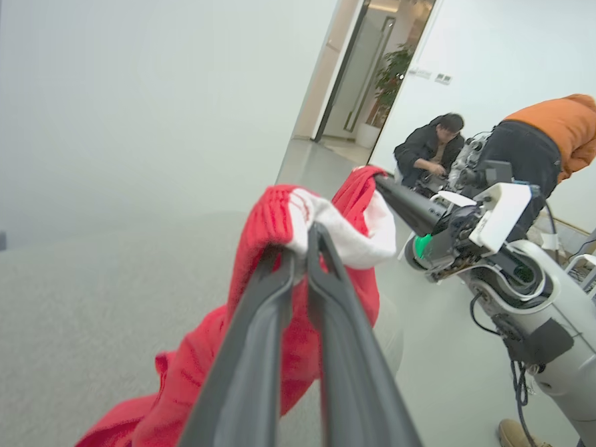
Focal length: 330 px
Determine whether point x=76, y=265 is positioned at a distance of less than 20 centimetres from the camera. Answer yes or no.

no

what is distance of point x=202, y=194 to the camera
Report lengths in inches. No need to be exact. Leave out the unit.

45

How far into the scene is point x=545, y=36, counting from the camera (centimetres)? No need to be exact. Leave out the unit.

283

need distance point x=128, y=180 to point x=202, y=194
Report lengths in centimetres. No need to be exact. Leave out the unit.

29

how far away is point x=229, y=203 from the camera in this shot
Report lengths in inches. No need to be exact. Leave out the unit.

50

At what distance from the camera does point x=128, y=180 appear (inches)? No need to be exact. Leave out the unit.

34

